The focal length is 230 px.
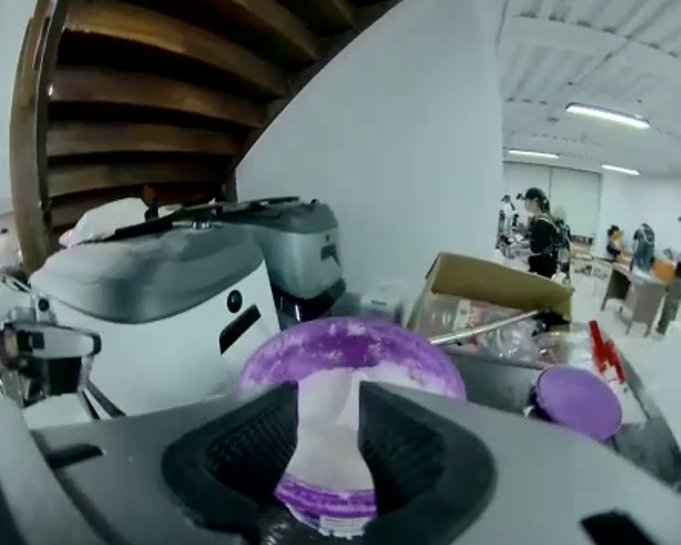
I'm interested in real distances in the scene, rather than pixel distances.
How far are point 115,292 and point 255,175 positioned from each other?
141.7 cm

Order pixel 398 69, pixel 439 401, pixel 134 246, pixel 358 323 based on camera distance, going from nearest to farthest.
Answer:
pixel 439 401
pixel 358 323
pixel 134 246
pixel 398 69

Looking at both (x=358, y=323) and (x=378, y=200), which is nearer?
(x=358, y=323)

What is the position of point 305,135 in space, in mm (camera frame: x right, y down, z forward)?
(-201, -821, 1255)

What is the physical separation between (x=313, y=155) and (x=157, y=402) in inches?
53.49

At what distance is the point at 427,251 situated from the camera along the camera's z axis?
4.165 feet

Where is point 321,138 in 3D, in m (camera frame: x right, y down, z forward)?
(-0.106, -0.780, 1.232)

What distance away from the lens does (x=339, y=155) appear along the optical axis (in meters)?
1.235

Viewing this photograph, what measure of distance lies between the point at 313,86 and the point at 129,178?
1.188 meters

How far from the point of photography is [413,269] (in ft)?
4.359

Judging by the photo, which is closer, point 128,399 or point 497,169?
point 128,399

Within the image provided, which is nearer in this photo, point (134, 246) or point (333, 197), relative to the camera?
point (134, 246)

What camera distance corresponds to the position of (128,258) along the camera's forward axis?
0.996ft

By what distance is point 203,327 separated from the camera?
0.392 m

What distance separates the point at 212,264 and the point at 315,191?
1063 mm

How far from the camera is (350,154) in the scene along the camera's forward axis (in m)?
1.213

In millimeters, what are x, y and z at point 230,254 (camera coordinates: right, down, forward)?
(-240, -40, 474)

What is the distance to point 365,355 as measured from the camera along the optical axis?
9.52 inches

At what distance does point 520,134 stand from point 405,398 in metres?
4.554

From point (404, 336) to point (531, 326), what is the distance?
2.543ft

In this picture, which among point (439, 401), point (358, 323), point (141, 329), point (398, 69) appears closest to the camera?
point (439, 401)

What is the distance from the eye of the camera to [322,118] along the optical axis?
118.4 cm

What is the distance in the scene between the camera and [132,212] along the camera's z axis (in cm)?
46.5
